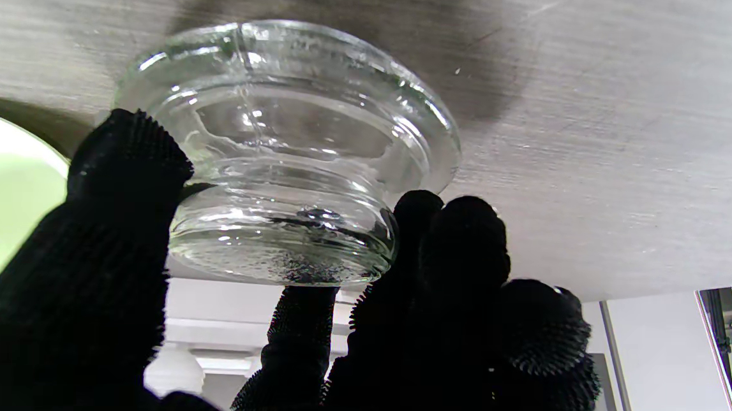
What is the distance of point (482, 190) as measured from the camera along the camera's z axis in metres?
0.17

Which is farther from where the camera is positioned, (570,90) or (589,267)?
(589,267)

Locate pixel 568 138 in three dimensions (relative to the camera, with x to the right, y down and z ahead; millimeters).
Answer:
(68, -22, 122)

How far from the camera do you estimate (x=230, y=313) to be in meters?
0.48

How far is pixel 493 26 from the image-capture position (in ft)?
0.26

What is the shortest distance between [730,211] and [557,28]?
6.80 inches

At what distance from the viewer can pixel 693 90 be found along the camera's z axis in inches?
3.83

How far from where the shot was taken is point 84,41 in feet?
0.29

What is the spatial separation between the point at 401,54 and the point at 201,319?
0.49m

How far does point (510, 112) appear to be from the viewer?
0.359 feet

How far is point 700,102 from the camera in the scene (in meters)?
0.10

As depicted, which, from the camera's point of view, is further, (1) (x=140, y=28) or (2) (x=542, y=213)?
(2) (x=542, y=213)

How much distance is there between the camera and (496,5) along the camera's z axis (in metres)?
0.07

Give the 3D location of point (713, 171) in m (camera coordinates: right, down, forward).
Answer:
(0.134, -0.013, 0.140)

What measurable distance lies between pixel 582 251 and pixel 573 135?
0.584 feet

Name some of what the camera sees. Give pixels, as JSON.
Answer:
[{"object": "glass jar lid", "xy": [284, 150]}]

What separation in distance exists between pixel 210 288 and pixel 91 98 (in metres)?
0.43

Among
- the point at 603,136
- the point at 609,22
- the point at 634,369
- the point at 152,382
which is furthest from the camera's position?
the point at 634,369
